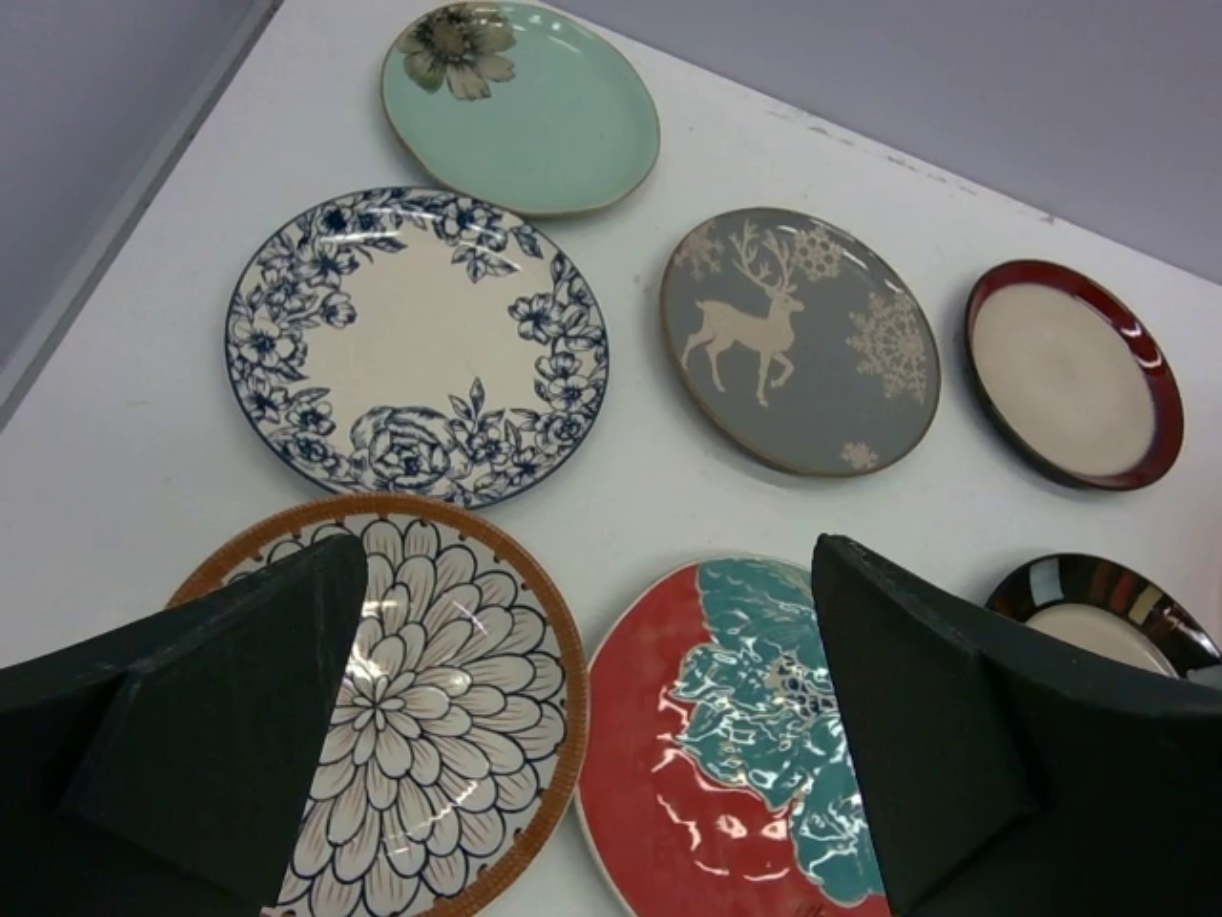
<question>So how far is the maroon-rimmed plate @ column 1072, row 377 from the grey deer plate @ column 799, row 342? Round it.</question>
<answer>10 inches</answer>
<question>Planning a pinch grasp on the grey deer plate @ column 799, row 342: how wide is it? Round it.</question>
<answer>8 inches</answer>
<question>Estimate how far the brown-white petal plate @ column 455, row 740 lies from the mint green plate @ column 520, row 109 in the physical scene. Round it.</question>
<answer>17 inches</answer>
